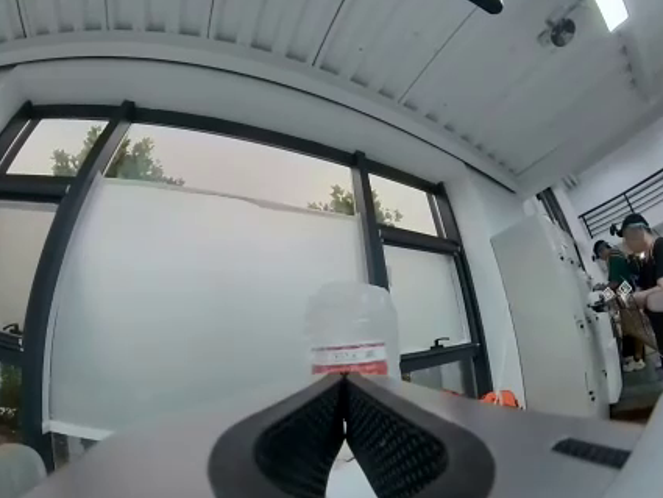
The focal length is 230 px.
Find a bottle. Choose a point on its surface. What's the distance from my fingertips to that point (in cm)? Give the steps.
Where the fingertips would meet: pixel (355, 368), depth ≈ 11.0 cm
Bottle: pixel (353, 331), depth ≈ 56.0 cm
Ahead = object depth − fingertip depth = 56.0 − 11.0 = 45.0 cm
Right of the fingertips ≈ 2.5 cm
Down from the fingertips ≈ 12.1 cm
Total distance = √(ahead² + right² + down²) = √(45.0² + 2.5² + 12.1²) = 46.7 cm
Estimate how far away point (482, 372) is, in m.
1.510
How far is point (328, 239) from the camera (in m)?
1.406
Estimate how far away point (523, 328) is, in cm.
132.5
